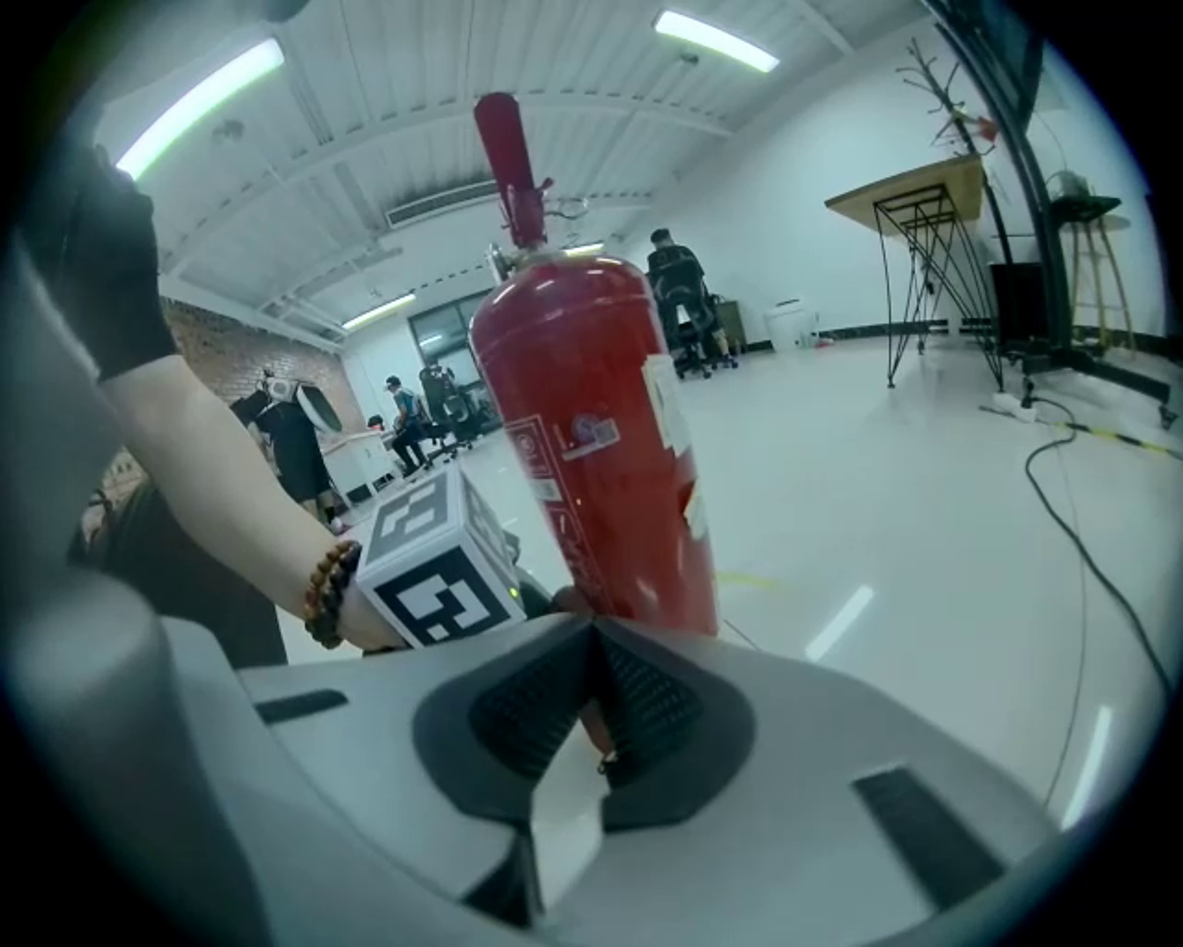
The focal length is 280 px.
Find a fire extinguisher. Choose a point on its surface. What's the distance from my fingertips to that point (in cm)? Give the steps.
Where the fingertips would meet: at (572, 599), depth ≈ 10.7 cm
Fire extinguisher: at (568, 346), depth ≈ 13.3 cm
Forward = object depth - fingertip depth = 13.3 - 10.7 = 2.6 cm
Right of the fingertips ≈ -0.4 cm
Down from the fingertips ≈ -11.4 cm
Total distance = √(forward² + right² + down²) = √(2.6² + (-0.4)² + (-11.4)²) = 11.7 cm
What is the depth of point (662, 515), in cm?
16.5
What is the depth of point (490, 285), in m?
4.558
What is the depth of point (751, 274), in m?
2.814
